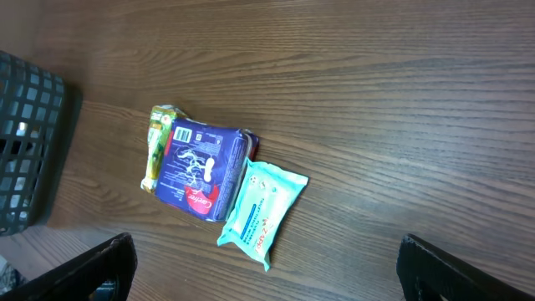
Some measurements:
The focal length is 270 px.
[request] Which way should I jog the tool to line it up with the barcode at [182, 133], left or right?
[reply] left
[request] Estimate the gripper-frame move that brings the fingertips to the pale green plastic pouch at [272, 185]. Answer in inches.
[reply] right: 0.3 inches, down: 4.4 inches, forward: 8.7 inches
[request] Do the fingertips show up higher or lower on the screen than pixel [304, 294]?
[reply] higher
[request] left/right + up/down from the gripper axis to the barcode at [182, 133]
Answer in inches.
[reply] left: 4.7 inches, down: 2.7 inches
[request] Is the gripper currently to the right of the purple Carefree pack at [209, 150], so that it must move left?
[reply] yes
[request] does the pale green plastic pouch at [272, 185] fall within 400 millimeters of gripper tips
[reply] yes
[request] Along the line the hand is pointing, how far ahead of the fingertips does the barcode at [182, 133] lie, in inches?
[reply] ~11.3 inches
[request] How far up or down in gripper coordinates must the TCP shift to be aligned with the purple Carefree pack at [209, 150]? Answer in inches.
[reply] down: 3.1 inches
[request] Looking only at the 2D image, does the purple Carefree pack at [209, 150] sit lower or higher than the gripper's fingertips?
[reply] higher
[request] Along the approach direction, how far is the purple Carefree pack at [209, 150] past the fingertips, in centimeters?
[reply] ~25.2 centimeters
